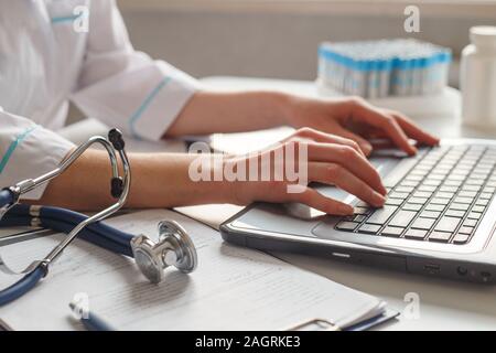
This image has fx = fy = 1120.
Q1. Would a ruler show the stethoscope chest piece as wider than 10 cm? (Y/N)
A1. N

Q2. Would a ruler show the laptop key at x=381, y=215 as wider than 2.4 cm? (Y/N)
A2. N

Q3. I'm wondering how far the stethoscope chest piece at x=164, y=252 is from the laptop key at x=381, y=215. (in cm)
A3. ~21.0 cm

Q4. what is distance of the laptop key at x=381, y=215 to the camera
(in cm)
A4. ~101.3 cm

